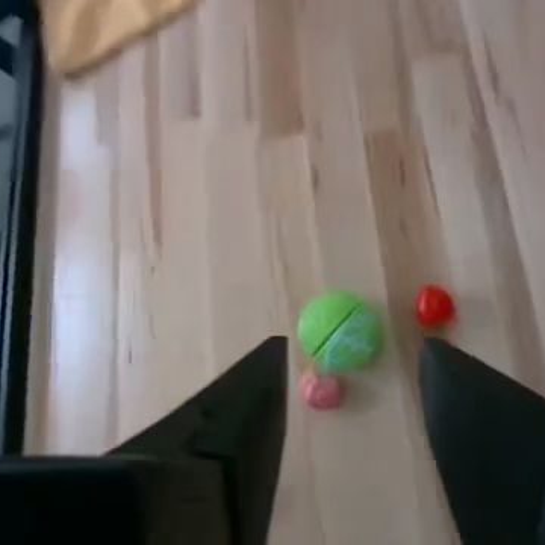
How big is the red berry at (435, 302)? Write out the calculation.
True span ~ 2.7 cm
Opposite edges: (435, 285), (435, 329)
Span in the image = 329 - 285 = 44 px
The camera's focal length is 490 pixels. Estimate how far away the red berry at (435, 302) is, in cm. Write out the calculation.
Depth = focal length * true span / span in the image = 490 * 2.7 / 44 = 30.1 cm
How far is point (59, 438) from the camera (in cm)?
38.1
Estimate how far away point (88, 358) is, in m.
0.390
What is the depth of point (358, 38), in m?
0.378
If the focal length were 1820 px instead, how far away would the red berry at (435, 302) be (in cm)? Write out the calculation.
Depth = focal length * true span / span in the image = 1820 * 2.7 / 44 = 111.7 cm
